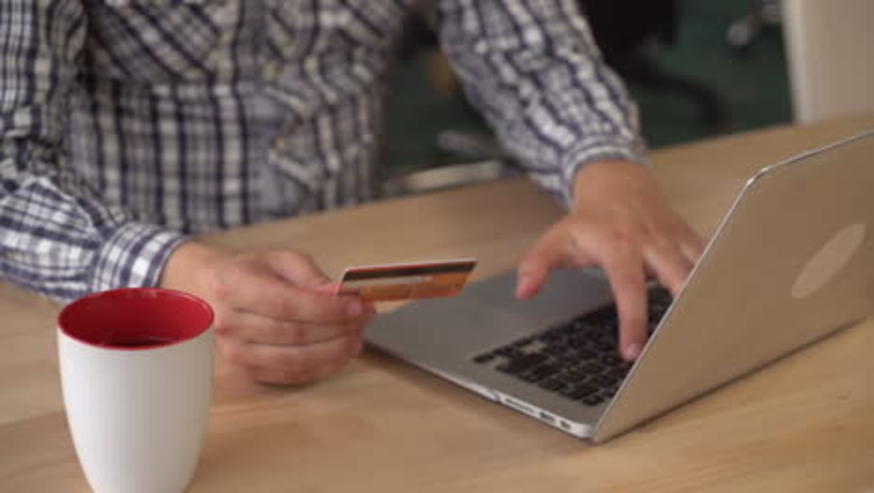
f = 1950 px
In real life, the gold credit card near column 406, row 281 is about 8.0 centimeters long.
The camera is separated from the red interior of mug by 112.7 centimeters.
The direct distance between the laptop keyboard near column 574, row 353 and the gold credit card near column 406, row 281 works out to 15.4 centimeters.
